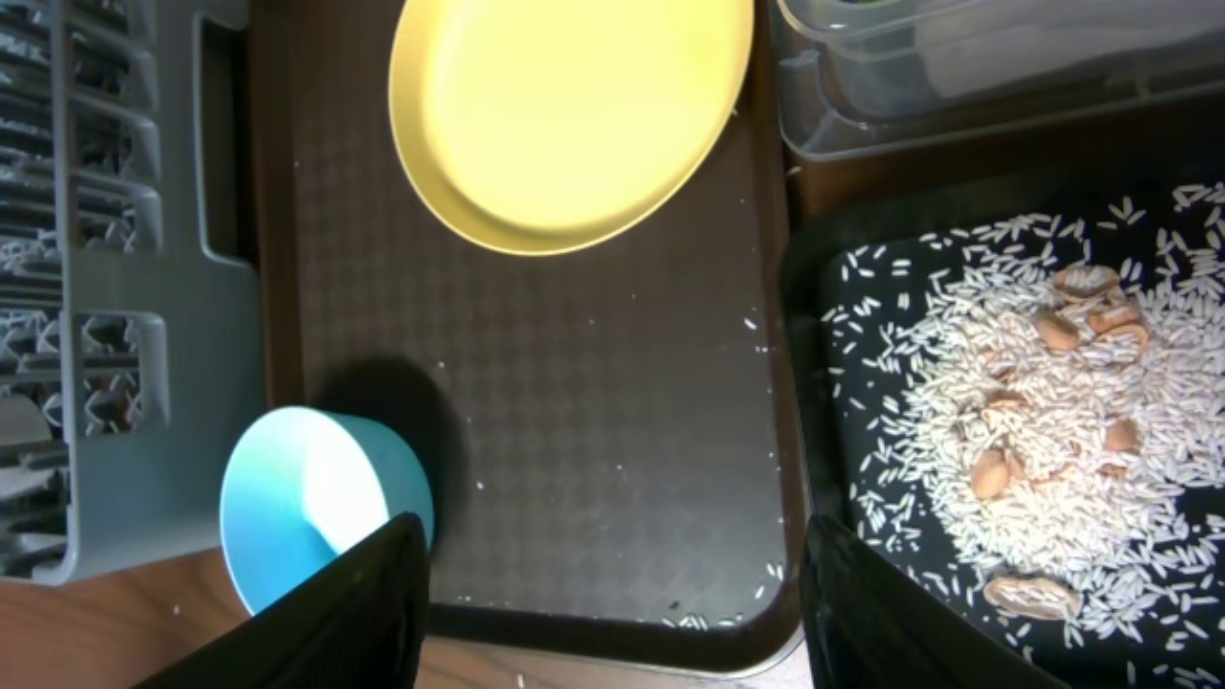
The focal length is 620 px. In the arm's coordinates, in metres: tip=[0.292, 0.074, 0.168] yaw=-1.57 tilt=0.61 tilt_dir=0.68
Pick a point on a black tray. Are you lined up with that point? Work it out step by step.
Black tray: pixel (1069, 192)
Spot straight below the gripper: (781, 441)
Error right in the picture: about 0.100 m
Error up in the picture: about 0.092 m
Picture right, in the arm's axes = (cos(yaw), sin(yaw)) = (cos(-1.57), sin(-1.57)) = (0.001, -1.000)
Picture up, in the arm's axes = (-sin(yaw), cos(yaw)) = (1.000, 0.001)
Move = error right * picture right + error up * picture up = 0.100 * (0.001, -1.000) + 0.092 * (1.000, 0.001) = (0.092, -0.100) m
Target = tip + move = (0.292, 0.074) + (0.092, -0.100) = (0.384, -0.026) m
Distance to move = sqrt(0.092^2 + (-0.100)^2) = 0.136 m
Lined up (within 0.02 m)? 0.136 >= 0.02, so no
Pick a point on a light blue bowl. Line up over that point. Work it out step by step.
Light blue bowl: pixel (303, 441)
Spot straight below the gripper: (781, 441)
Error right in the picture: about -0.253 m
Error up in the picture: about -0.011 m
Picture right, in the arm's axes = (cos(yaw), sin(yaw)) = (cos(-1.57), sin(-1.57)) = (0.001, -1.000)
Picture up, in the arm's axes = (-sin(yaw), cos(yaw)) = (1.000, 0.001)
Move = error right * picture right + error up * picture up = -0.253 * (0.001, -1.000) + (-0.011) * (1.000, 0.001) = (-0.011, 0.253) m
Target = tip + move = (0.292, 0.074) + (-0.011, 0.253) = (0.281, 0.327) m
Distance to move = sqrt((-0.011)^2 + 0.253^2) = 0.253 m
Lined up already (within 0.02 m)? 0.253 >= 0.02, so no
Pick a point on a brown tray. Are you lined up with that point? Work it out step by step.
Brown tray: pixel (580, 385)
Spot straight below the gripper: (781, 441)
Error right in the picture: about -0.092 m
Error up in the picture: about 0.021 m
Picture right, in the arm's axes = (cos(yaw), sin(yaw)) = (cos(-1.57), sin(-1.57)) = (0.001, -1.000)
Picture up, in the arm's axes = (-sin(yaw), cos(yaw)) = (1.000, 0.001)
Move = error right * picture right + error up * picture up = -0.092 * (0.001, -1.000) + 0.021 * (1.000, 0.001) = (0.021, 0.092) m
Target = tip + move = (0.292, 0.074) + (0.021, 0.092) = (0.313, 0.166) m
Distance to move = sqrt(0.021^2 + 0.092^2) = 0.094 m
Lined up (within 0.02 m)? 0.094 >= 0.02, so no
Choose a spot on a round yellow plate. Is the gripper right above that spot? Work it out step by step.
Round yellow plate: pixel (563, 96)
Spot straight below the gripper: (781, 441)
Error right in the picture: about -0.099 m
Error up in the picture: about 0.160 m
Picture right, in the arm's axes = (cos(yaw), sin(yaw)) = (cos(-1.57), sin(-1.57)) = (0.001, -1.000)
Picture up, in the arm's axes = (-sin(yaw), cos(yaw)) = (1.000, 0.001)
Move = error right * picture right + error up * picture up = -0.099 * (0.001, -1.000) + 0.160 * (1.000, 0.001) = (0.160, 0.099) m
Target = tip + move = (0.292, 0.074) + (0.160, 0.099) = (0.452, 0.173) m
Distance to move = sqrt(0.160^2 + 0.099^2) = 0.188 m
Lined up (within 0.02 m)? 0.188 >= 0.02, so no
